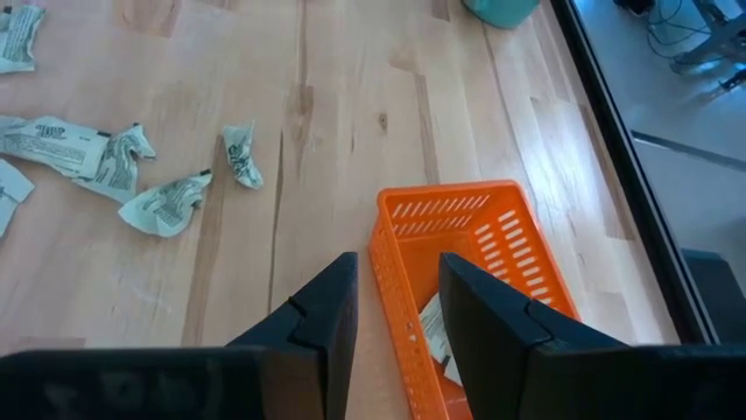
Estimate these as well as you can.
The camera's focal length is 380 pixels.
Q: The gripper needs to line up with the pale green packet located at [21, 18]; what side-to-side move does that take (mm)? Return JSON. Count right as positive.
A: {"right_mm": -237}
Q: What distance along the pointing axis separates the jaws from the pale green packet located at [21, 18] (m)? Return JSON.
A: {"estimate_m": 0.176}
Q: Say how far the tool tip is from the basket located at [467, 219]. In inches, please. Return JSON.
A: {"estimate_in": 7.2}
